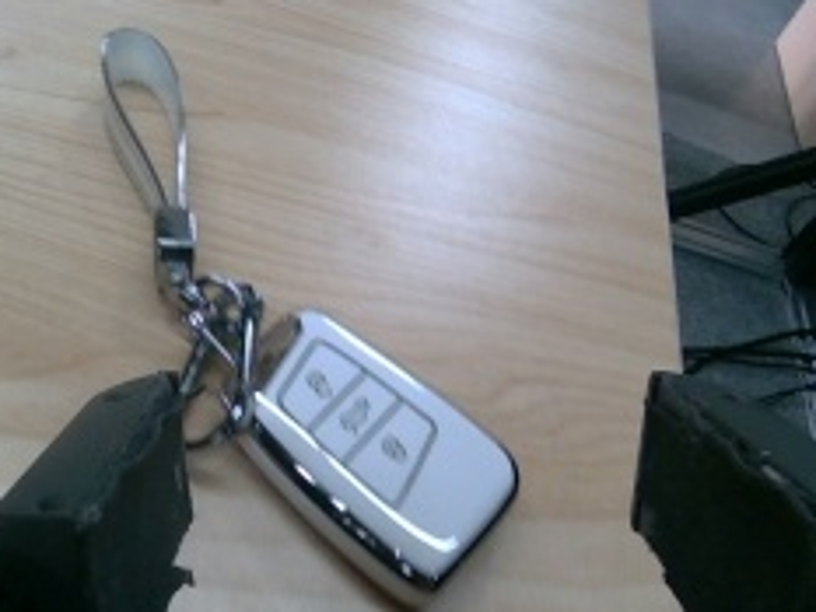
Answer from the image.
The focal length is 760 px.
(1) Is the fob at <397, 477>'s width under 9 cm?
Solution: Yes
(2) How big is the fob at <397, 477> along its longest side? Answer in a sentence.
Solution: Taking its longest dimension, the fob at <397, 477> measures about 6.1 cm.
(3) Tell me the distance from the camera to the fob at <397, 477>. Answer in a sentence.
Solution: In camera coordinates, the fob at <397, 477> has a depth of 15.5 cm.
